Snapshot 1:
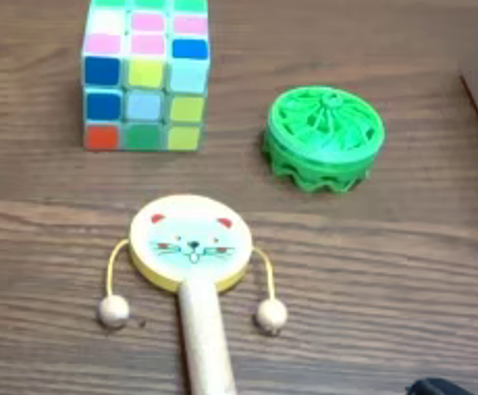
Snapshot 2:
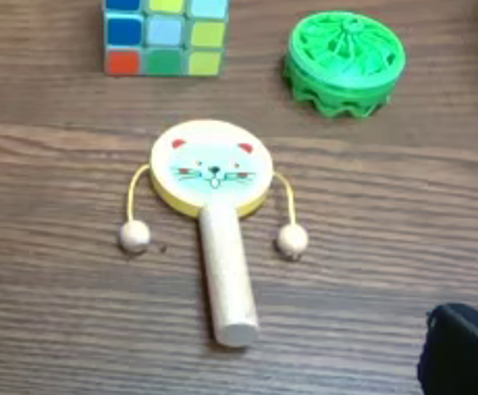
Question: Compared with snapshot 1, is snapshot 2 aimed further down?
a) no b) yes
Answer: b

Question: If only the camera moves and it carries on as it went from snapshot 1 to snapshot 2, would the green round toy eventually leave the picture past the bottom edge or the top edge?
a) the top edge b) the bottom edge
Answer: a

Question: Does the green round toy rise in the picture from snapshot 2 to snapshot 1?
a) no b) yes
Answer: a

